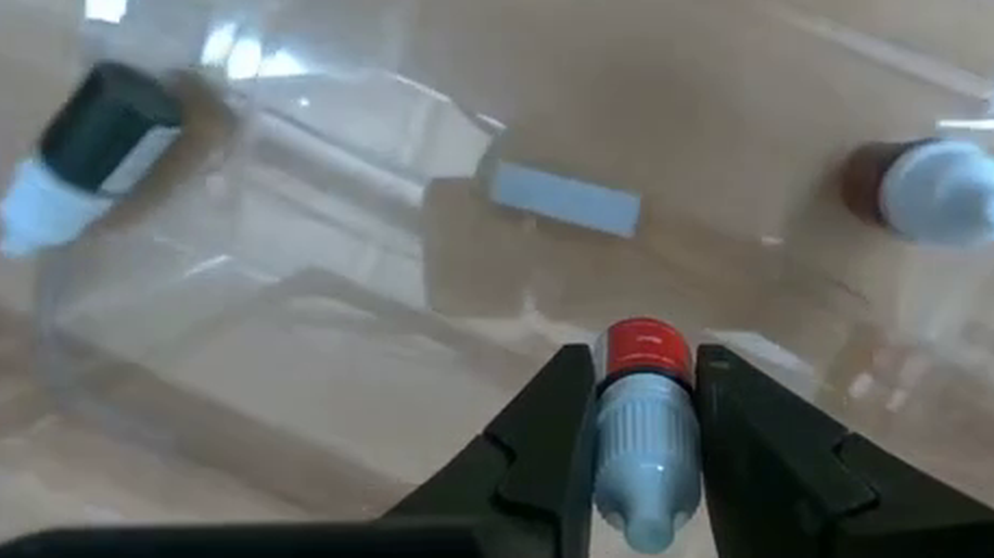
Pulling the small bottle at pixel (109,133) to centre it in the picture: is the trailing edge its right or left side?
left
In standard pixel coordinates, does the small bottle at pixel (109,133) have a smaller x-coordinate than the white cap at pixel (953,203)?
yes
